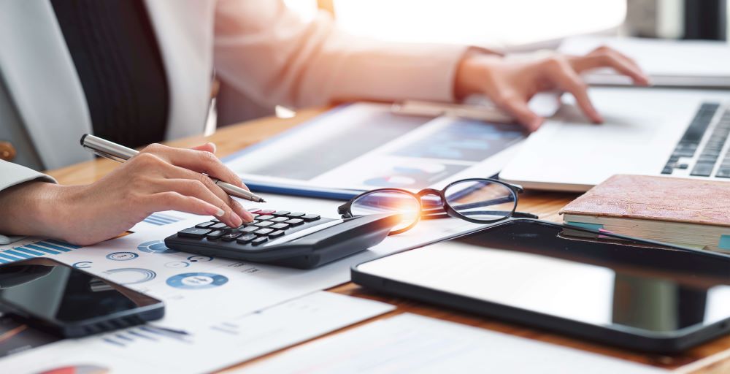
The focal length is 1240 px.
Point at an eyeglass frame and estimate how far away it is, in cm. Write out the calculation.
Pixel: (444, 203)
Edges: (337, 207), (534, 215)
Apparent span = √((534 - 337)² + (215 - 207)²) = 197 px
Actual span ≈ 13.8 cm
Distance = focal length · actual span / apparent span = 1240 · 13.8 / 197 = 86.9 cm
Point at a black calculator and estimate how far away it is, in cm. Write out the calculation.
Pixel: (285, 237)
Edges: (165, 242), (399, 220)
Apparent span = √((399 - 165)² + (242 - 220)²) = 235 px
Actual span ≈ 14.9 cm
Distance = focal length · actual span / apparent span = 1240 · 14.9 / 235 = 78.6 cm
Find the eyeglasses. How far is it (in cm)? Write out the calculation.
Pixel: (441, 203)
Edges: (337, 209), (536, 216)
Apparent span = √((536 - 337)² + (216 - 209)²) = 199 px
Actual span ≈ 14.0 cm
Distance = focal length · actual span / apparent span = 1240 · 14.0 / 199 = 87.2 cm
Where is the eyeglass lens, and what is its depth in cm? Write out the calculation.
Pixel: (481, 199)
Edges: (444, 194), (516, 204)
Apparent span = √((516 - 444)² + (204 - 194)²) = 73 px
Actual span ≈ 5.2 cm
Distance = focal length · actual span / apparent span = 1240 · 5.2 / 73 = 88.3 cm
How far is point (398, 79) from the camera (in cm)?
132.6
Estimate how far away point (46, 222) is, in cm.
84.3
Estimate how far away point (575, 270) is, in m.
0.714
